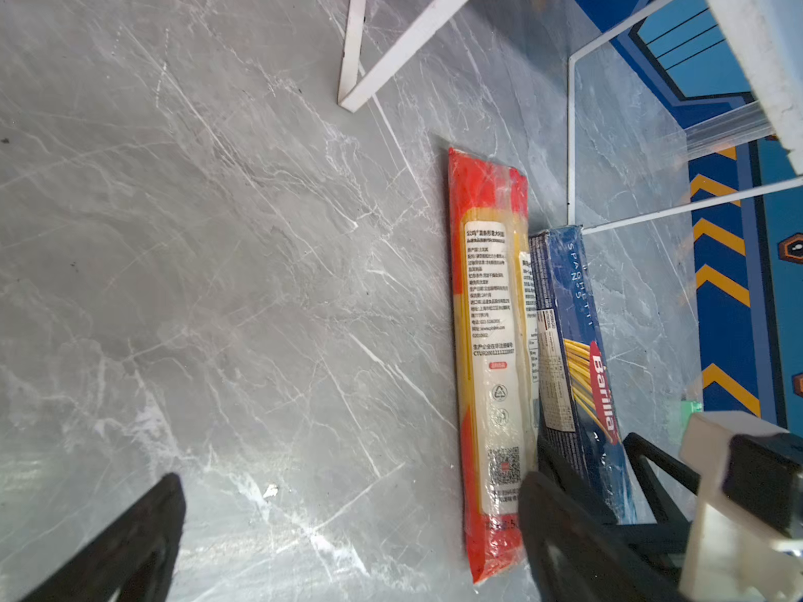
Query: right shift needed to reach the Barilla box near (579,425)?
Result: yes
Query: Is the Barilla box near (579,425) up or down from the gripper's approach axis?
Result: down
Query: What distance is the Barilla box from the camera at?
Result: approximately 0.285 metres
